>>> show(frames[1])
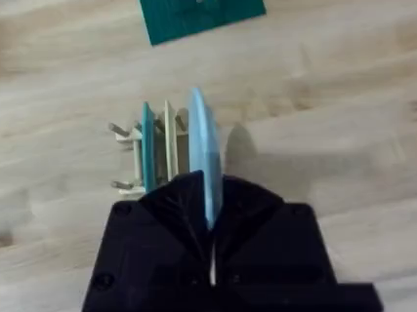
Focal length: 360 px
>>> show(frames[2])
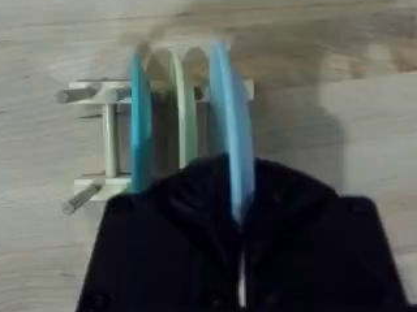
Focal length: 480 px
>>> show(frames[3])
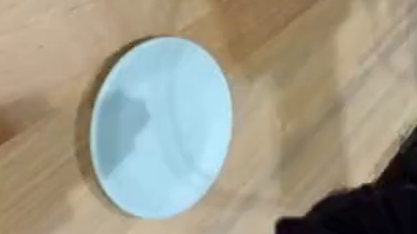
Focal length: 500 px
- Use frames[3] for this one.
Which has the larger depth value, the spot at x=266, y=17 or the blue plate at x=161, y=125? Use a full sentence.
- Depth comparison of the spot at x=266, y=17 and the blue plate at x=161, y=125: the farther is the spot at x=266, y=17.
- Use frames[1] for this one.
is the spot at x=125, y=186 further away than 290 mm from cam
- Yep
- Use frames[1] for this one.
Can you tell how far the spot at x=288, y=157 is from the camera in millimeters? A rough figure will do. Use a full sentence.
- The distance from the camera to the spot at x=288, y=157 comes out to 452 mm.
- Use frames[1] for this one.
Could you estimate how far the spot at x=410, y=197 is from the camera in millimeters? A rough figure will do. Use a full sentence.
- The spot at x=410, y=197 sits 434 mm from the camera.
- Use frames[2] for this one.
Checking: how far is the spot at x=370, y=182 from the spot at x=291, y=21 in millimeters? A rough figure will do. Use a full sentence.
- The spot at x=370, y=182 and the spot at x=291, y=21 are 134 mm apart.
